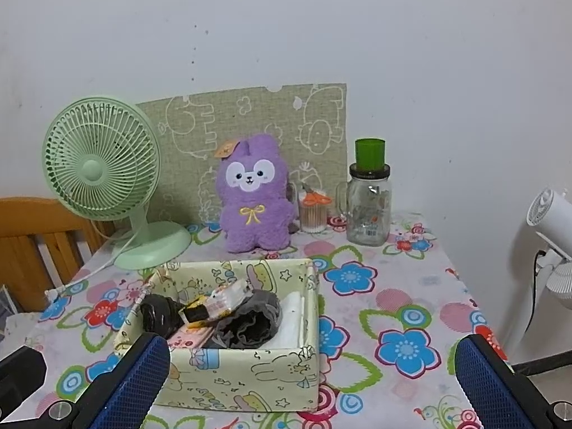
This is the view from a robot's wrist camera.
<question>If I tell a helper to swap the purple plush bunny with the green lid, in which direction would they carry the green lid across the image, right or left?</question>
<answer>Left</answer>
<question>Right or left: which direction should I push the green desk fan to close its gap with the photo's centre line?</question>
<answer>Right</answer>
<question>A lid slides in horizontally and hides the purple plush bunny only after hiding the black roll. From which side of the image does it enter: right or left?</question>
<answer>Left</answer>
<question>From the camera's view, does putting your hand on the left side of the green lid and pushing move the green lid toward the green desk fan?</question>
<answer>No</answer>
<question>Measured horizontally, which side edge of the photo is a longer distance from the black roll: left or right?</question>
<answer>Right</answer>
